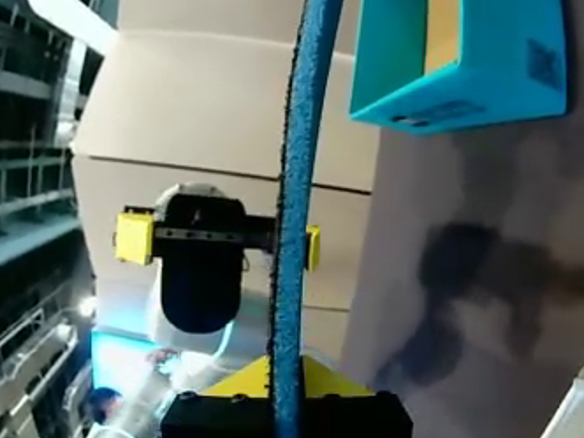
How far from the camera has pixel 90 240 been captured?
1.721 meters

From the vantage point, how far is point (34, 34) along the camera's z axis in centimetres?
401.9

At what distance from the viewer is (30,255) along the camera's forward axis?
16.180 ft

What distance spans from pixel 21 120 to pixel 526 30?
6.212 m

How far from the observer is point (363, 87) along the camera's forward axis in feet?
2.025

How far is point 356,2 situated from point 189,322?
1.791 metres

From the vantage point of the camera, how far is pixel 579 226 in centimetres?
26.7

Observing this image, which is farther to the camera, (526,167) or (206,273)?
(526,167)

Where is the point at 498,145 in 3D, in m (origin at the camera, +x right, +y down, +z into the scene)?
(0.258, -0.093, 0.406)

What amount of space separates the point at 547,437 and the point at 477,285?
0.874 feet

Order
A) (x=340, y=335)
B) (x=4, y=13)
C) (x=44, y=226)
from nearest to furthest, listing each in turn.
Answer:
(x=340, y=335) < (x=4, y=13) < (x=44, y=226)

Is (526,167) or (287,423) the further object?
(526,167)

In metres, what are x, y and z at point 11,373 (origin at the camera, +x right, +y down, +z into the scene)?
(-4.204, 2.317, 4.010)

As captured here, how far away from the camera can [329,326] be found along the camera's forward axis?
2069 mm

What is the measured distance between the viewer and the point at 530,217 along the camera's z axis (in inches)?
13.41

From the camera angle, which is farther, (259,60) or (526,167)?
(259,60)

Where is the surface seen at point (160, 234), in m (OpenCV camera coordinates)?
(-0.095, 0.011, 0.258)

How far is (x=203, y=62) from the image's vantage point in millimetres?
1633

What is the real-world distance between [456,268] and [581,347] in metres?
0.245

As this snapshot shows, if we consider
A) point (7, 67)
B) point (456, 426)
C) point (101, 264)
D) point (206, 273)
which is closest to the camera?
point (206, 273)

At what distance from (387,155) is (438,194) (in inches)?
10.31

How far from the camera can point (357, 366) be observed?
0.798 meters

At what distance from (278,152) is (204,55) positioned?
62.5cm
